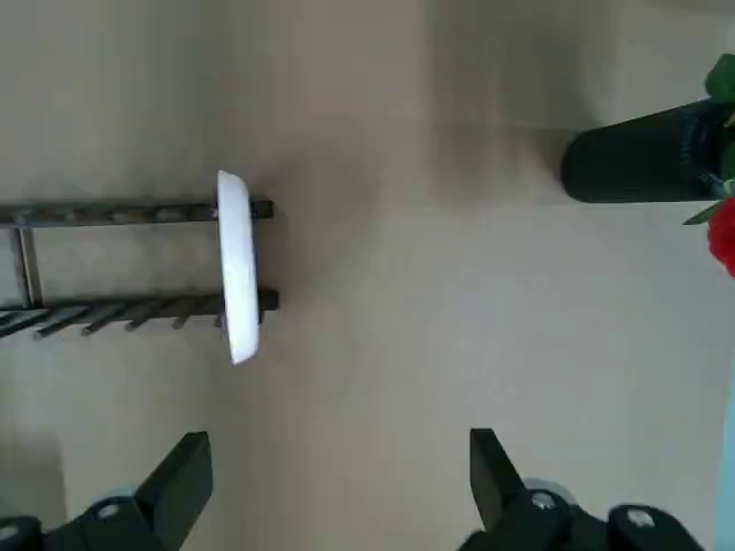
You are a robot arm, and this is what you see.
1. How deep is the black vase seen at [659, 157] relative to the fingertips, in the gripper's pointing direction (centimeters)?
In the pointing direction, the distance still to close between the jaws and the black vase seen at [659, 157] is 28.8 cm.
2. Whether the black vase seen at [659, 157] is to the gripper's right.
Yes.
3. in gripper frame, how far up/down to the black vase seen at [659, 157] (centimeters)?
The up/down move of the end effector in its own frame that lines it up with the black vase seen at [659, 157] is 13.8 cm up.
